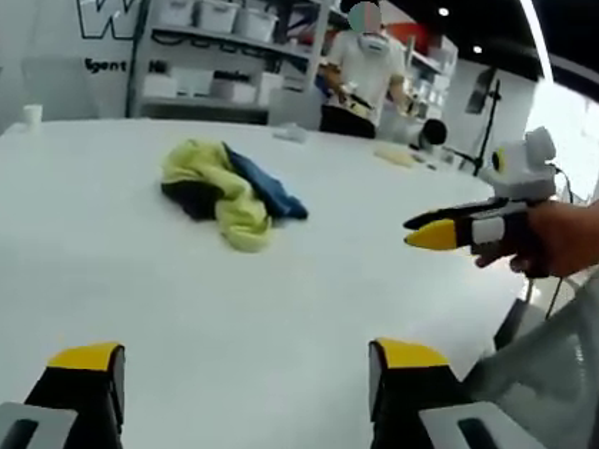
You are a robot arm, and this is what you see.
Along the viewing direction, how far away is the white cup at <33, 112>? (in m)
Approximately 0.590 meters.

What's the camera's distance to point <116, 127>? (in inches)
It's about 32.6 inches away.

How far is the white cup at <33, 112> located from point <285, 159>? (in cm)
Around 80.4 centimeters, point to point.

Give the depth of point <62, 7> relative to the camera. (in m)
Looks like 1.377 meters.

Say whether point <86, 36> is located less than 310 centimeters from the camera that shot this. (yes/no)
yes

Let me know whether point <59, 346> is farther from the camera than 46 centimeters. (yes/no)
no

